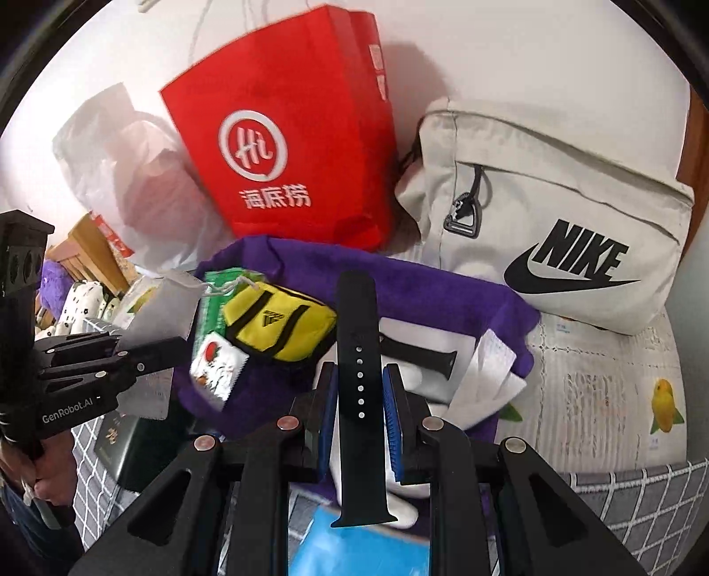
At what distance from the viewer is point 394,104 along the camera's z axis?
268mm

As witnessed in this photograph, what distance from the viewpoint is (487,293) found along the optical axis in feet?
0.722

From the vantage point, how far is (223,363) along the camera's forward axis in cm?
23.4

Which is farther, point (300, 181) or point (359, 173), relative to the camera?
point (300, 181)

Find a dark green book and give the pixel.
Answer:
(119, 443)

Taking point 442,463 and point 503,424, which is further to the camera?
point 503,424

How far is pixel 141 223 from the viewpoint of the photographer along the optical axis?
268 millimetres

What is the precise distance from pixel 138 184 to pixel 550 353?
1.675ft

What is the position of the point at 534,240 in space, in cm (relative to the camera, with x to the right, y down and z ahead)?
(14.2, -5.0, 18.6)

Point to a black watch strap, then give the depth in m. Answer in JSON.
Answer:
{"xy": [358, 346], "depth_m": 0.128}

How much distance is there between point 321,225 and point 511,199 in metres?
0.196

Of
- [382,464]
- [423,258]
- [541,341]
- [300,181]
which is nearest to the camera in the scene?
[382,464]

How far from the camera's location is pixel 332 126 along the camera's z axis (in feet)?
0.644

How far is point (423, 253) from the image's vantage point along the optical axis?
0.911ft

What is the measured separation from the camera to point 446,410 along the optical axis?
0.163 meters

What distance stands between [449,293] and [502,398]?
0.363 feet

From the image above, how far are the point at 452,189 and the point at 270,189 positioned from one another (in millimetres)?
188

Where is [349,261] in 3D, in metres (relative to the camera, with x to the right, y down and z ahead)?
(-0.011, -0.041, 0.280)

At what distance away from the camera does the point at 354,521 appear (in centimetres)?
9.3

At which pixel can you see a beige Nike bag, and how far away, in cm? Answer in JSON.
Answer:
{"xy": [553, 221], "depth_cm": 17.2}
